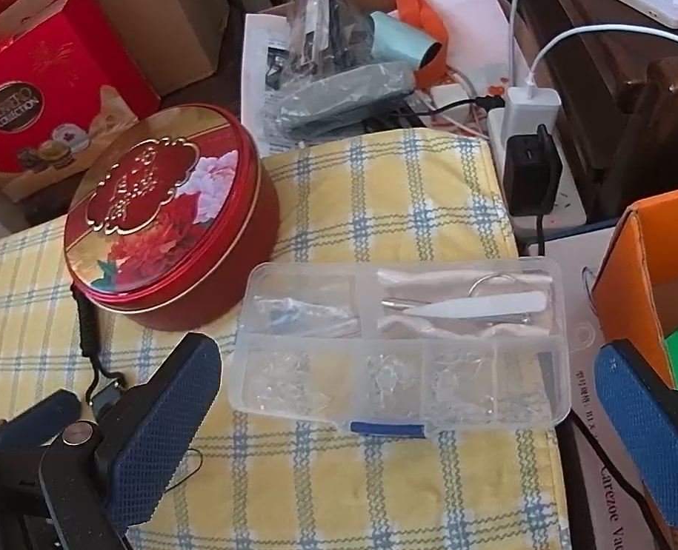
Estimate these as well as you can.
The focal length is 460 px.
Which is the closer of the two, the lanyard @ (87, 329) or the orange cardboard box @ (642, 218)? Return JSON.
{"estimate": "orange cardboard box"}
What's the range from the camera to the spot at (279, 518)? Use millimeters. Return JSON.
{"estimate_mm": 168}
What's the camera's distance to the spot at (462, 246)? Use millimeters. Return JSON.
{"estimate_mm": 198}
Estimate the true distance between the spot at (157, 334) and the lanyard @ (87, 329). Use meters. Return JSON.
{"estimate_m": 0.050}
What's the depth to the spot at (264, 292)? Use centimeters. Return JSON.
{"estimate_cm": 19.6}
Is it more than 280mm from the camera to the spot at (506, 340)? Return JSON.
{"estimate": false}
